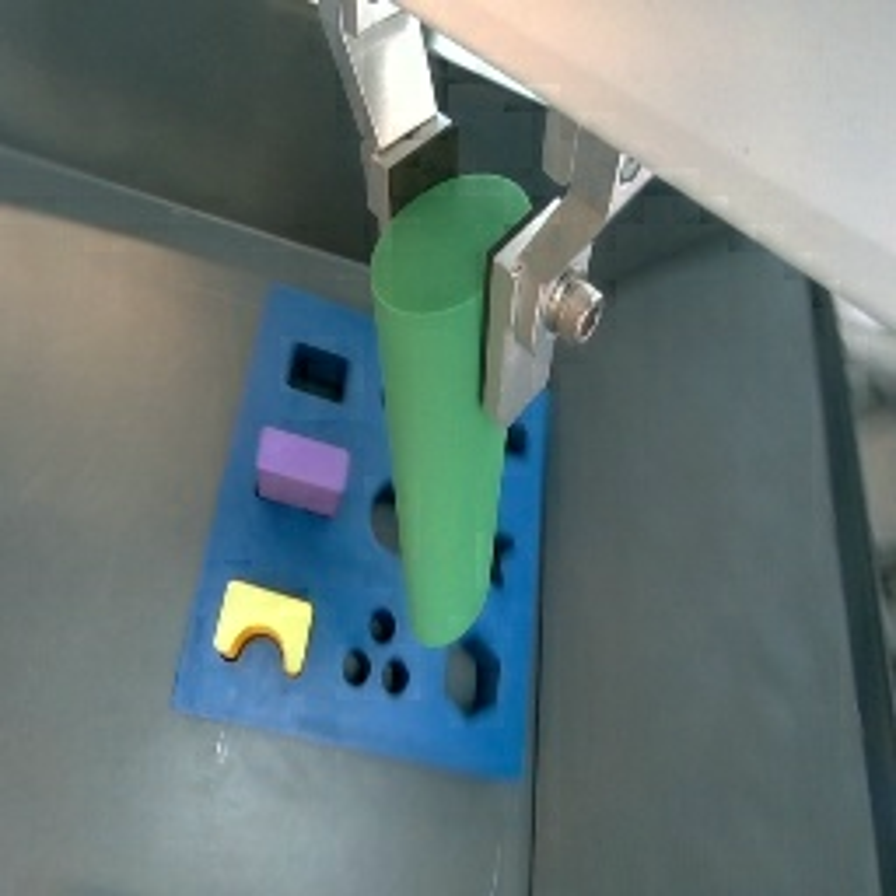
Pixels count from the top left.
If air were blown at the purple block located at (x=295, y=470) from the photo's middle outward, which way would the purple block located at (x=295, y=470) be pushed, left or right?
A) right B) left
B) left

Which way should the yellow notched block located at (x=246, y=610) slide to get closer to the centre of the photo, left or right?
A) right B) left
A) right

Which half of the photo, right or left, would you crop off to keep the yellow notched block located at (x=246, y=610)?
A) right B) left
A) right

